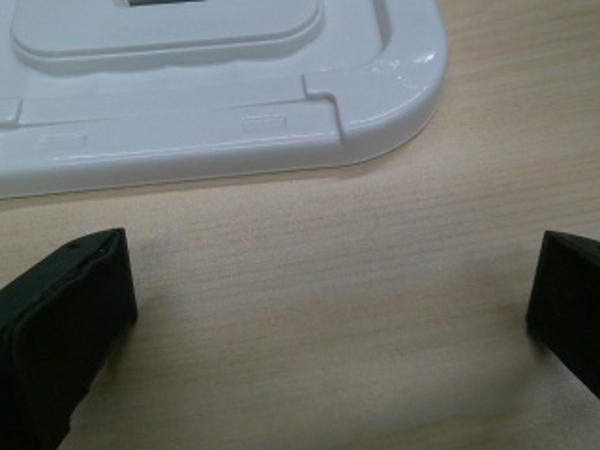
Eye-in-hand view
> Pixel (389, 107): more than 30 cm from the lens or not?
no
